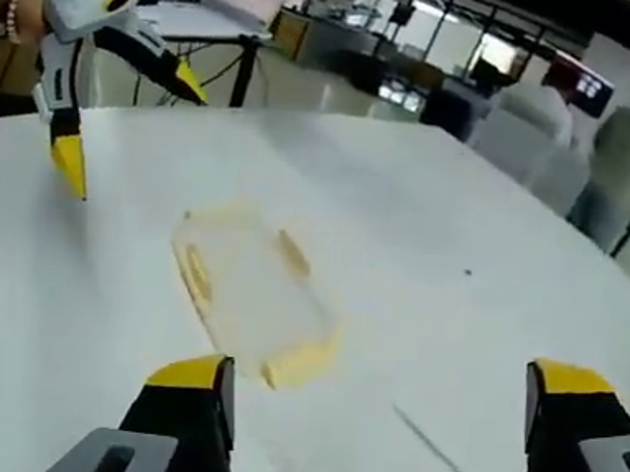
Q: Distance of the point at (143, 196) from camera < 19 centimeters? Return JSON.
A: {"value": false}
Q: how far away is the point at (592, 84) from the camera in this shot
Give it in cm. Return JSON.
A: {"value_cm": 212.0}
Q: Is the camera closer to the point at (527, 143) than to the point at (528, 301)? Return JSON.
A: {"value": false}
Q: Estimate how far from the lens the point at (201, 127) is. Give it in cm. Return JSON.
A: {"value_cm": 53.5}
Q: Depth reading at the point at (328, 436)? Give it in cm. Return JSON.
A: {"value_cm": 22.0}
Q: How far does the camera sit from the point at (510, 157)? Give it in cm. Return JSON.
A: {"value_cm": 117.2}
